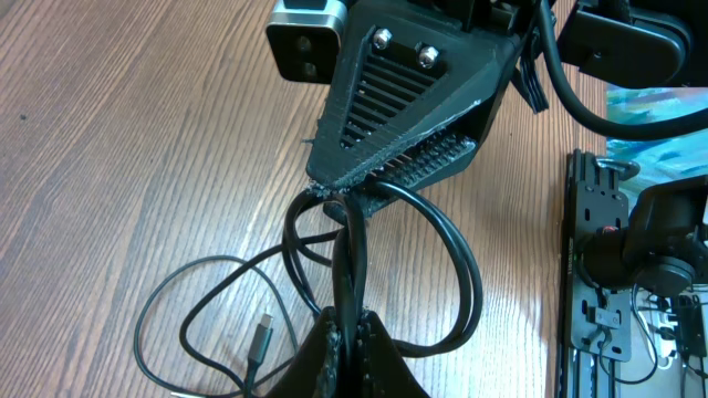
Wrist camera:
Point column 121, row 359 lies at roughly 34 cm from the camera.
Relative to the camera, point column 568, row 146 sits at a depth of 50 cm.
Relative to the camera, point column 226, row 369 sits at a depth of 35 cm.
